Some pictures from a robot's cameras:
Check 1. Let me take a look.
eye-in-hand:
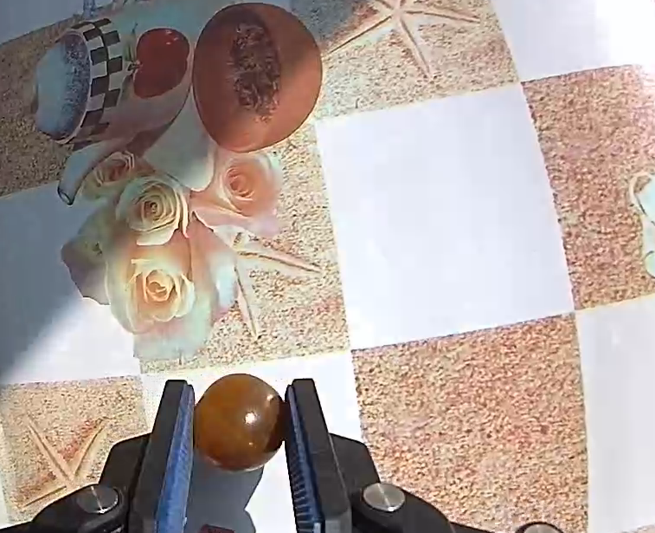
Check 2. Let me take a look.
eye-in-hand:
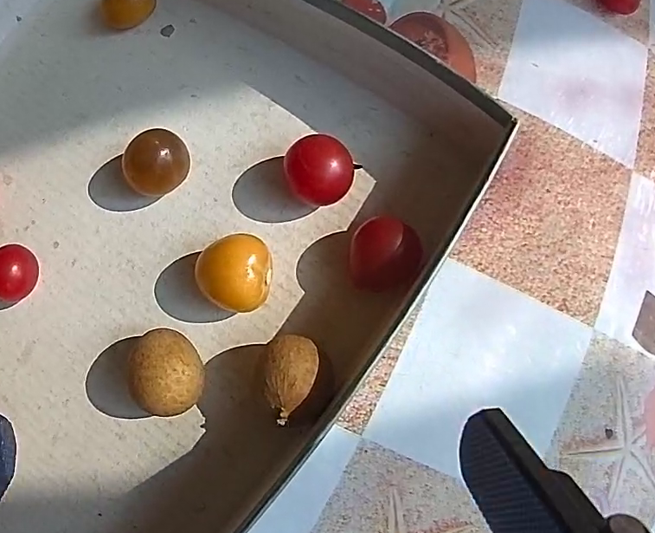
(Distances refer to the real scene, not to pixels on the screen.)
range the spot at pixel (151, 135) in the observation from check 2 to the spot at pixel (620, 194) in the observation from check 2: 18 cm
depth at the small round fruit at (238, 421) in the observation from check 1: 11 cm
